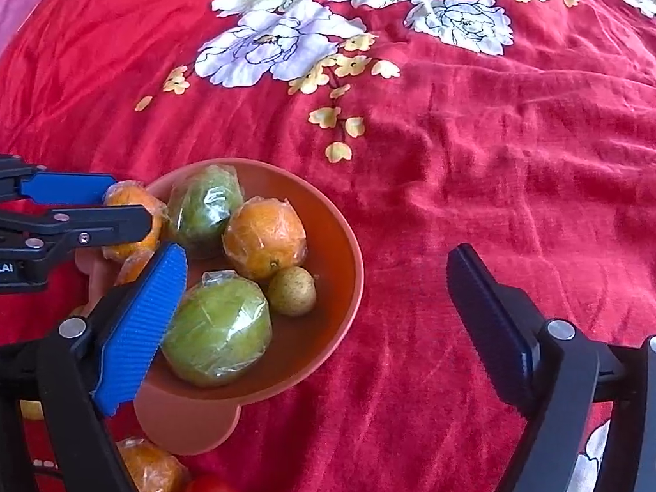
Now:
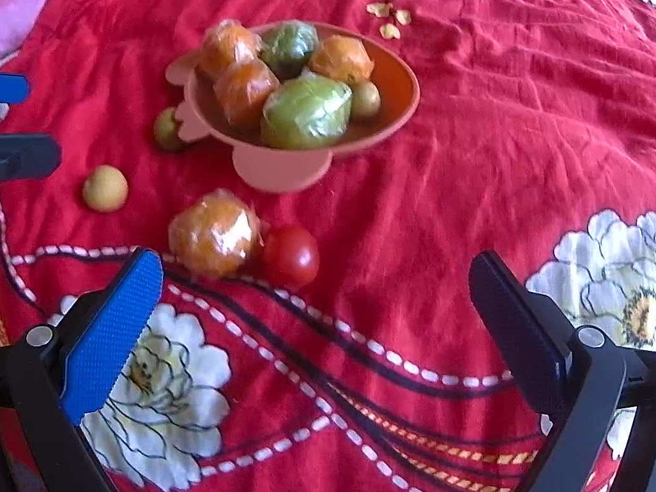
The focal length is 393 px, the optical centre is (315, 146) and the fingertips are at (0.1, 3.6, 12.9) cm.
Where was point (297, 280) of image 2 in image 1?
out of view
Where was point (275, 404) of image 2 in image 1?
out of view
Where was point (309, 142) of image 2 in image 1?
[219, 379]
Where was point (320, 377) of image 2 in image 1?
out of view
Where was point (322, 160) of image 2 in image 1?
[230, 418]
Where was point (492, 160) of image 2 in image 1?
[462, 380]
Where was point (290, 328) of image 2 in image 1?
out of view
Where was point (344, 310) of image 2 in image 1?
out of view
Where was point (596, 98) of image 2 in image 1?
[614, 208]
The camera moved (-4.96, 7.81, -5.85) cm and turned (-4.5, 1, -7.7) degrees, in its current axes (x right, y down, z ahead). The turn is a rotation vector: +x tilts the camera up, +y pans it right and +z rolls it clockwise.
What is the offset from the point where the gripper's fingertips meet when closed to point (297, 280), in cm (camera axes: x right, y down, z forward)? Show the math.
Match in image 1: out of view, so can't triangulate
Depth by eye ≈ 15.9 cm
Right of the camera ≈ -0.8 cm
Down from the camera ≈ 5.7 cm
From the fingertips = (right, down, depth) - fingertips = (-0.8, 5.7, 15.9) - (0.1, 3.6, 12.9) = (-0.9, 2.1, 3.0) cm
Is that point where the fingertips would close? no
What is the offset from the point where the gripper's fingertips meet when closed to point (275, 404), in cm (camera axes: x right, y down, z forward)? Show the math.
Match in image 1: out of view, so can't triangulate
Depth by eye ≈ 12.8 cm
Right of the camera ≈ -1.5 cm
Down from the camera ≈ 10.0 cm
From the fingertips = (right, down, depth) - fingertips = (-1.5, 10.0, 12.8) - (0.1, 3.6, 12.9) = (-1.6, 6.4, -0.1) cm
Is that point where the fingertips would close? no
